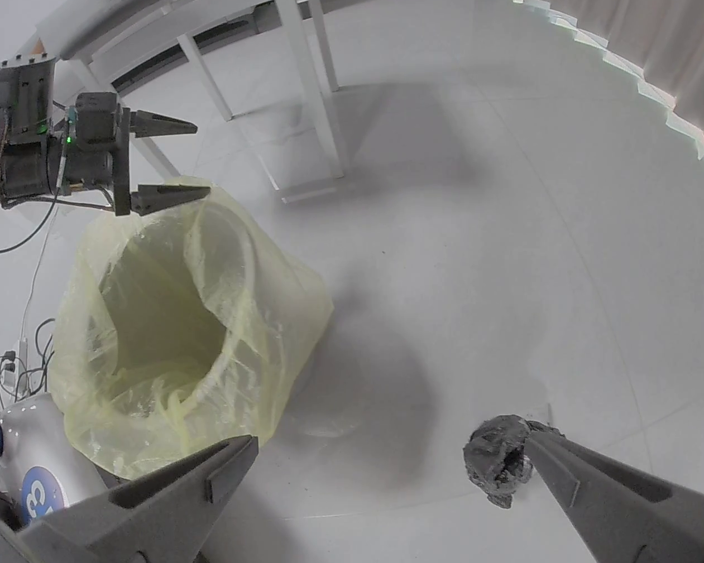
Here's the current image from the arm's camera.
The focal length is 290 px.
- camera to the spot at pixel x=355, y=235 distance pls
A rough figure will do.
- Estimated at 52 centimeters.
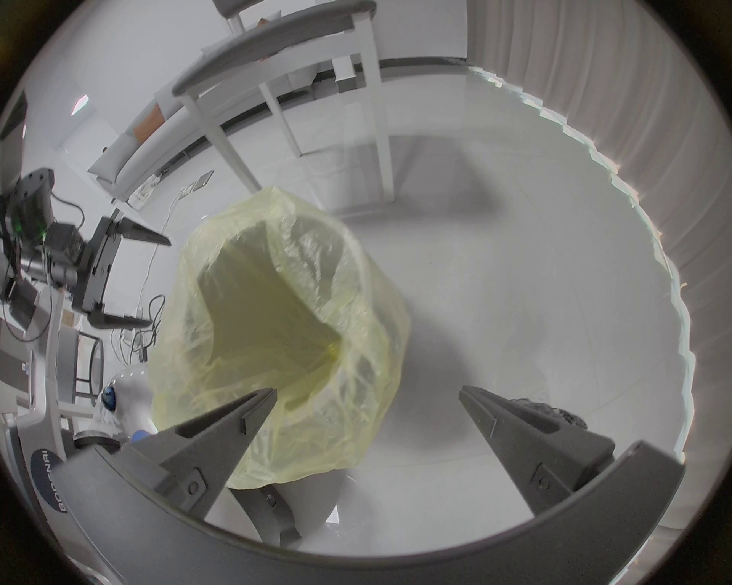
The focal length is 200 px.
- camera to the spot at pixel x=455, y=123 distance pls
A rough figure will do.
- Estimated at 62 centimeters.
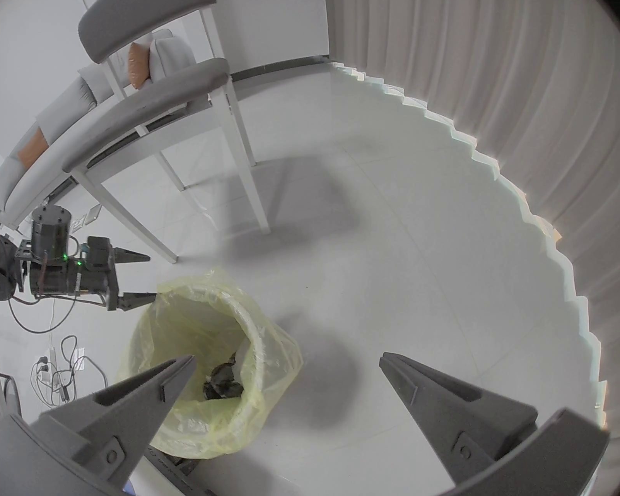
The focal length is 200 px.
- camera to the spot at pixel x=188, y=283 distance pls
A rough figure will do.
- Estimated at 27 centimeters.
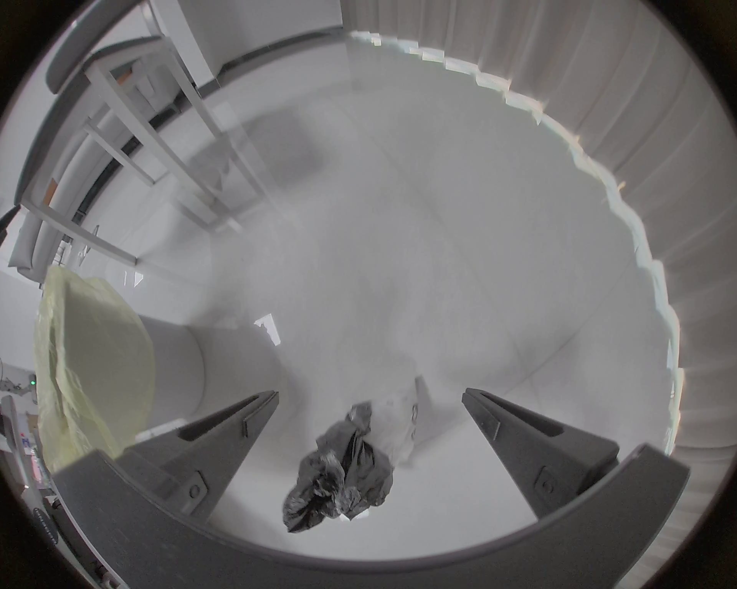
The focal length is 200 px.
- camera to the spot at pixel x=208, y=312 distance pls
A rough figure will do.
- Estimated at 30 centimeters.
